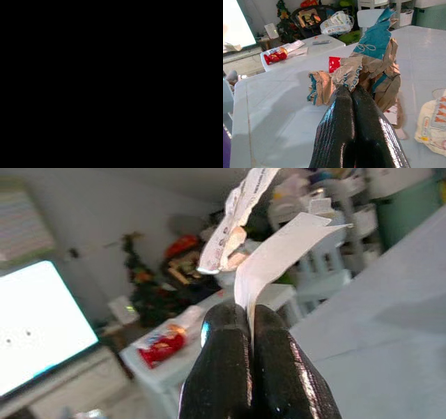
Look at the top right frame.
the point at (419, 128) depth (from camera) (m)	0.23
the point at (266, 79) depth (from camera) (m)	0.44
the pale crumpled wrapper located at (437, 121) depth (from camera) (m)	0.24
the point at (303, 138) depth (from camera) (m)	0.25
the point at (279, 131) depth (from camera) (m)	0.27
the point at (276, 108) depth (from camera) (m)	0.32
